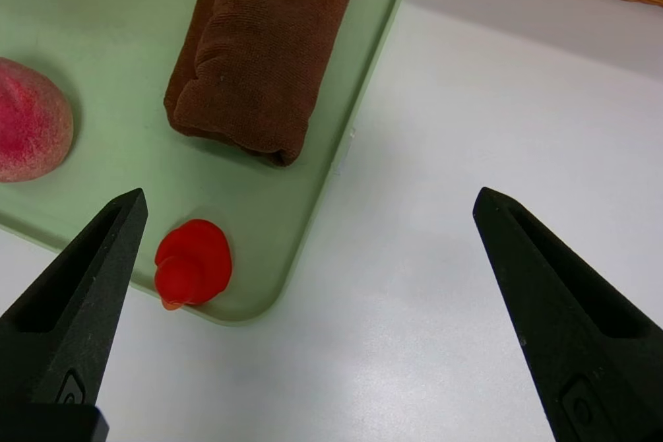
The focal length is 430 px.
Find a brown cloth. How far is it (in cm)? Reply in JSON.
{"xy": [264, 27], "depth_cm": 21.0}
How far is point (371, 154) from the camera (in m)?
0.26
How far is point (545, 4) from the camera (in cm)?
25.8
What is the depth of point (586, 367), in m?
0.07
